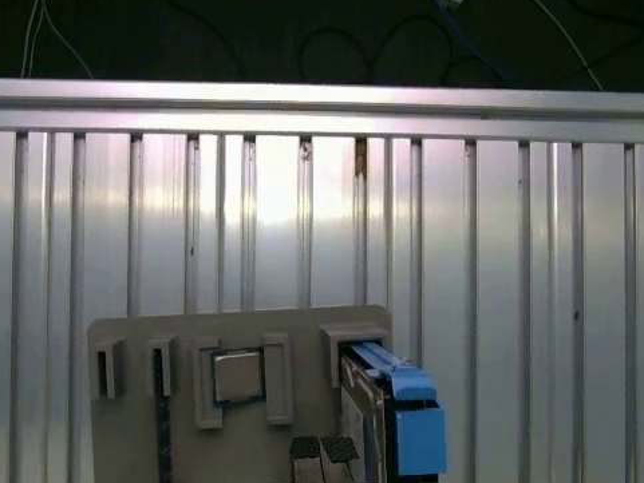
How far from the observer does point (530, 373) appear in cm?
39.3

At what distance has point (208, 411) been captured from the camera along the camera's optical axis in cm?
34.8

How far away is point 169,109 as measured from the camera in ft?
1.229

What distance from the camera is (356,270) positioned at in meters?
0.384

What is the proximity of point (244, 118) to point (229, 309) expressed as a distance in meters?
0.136

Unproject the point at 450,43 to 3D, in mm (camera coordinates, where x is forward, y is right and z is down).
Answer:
(1270, 298, -461)

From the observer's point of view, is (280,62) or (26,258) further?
(280,62)

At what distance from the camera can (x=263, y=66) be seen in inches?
47.67

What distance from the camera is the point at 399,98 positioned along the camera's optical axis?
0.390 meters

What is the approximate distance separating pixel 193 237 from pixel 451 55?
106.7cm

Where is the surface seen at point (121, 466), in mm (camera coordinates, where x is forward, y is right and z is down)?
(347, -136, 153)

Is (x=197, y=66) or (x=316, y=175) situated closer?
(x=316, y=175)

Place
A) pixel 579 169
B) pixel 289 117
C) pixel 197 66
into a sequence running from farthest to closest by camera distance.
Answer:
pixel 197 66 → pixel 579 169 → pixel 289 117

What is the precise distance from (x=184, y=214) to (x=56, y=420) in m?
0.168

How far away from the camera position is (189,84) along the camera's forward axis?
37.5 cm

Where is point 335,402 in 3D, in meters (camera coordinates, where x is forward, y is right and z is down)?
(0.357, 0.009, 0.108)

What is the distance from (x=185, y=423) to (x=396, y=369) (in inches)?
7.48

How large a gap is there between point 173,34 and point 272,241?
989 millimetres

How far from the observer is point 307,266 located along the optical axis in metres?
0.381

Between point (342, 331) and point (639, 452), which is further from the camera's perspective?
point (639, 452)

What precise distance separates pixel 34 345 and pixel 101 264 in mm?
73

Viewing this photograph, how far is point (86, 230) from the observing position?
0.362 m

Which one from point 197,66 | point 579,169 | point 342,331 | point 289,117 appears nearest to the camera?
point 342,331
